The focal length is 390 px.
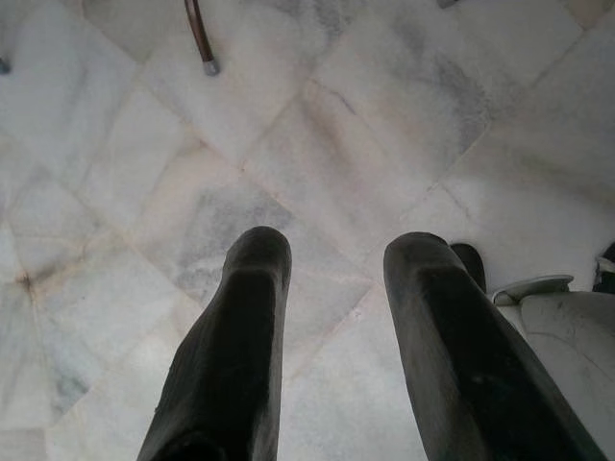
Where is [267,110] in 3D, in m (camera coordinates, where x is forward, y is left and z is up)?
(0.660, 0.070, 0.203)

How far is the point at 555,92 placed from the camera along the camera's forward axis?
578 mm

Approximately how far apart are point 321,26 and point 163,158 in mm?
354

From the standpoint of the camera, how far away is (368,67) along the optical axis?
2.051 feet

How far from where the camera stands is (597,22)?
56.7cm

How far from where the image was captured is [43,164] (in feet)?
2.505

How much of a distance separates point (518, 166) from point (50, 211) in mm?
843

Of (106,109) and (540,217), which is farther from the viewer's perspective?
(106,109)

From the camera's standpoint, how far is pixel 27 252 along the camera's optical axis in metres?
0.779

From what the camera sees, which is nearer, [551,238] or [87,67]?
[551,238]

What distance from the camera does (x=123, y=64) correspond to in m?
0.715

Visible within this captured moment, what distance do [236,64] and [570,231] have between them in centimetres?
59.3

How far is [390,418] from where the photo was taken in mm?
641

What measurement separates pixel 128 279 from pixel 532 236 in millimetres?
695

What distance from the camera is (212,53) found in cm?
67.5

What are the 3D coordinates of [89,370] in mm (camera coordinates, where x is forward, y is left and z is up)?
(759, 426, -271)

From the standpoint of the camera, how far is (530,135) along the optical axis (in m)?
0.585

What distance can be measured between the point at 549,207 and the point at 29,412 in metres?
1.033

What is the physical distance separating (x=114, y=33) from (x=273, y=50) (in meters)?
0.312

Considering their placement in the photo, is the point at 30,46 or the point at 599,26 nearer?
the point at 599,26

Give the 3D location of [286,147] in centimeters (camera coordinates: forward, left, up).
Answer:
(65.5, 3.7, 14.0)
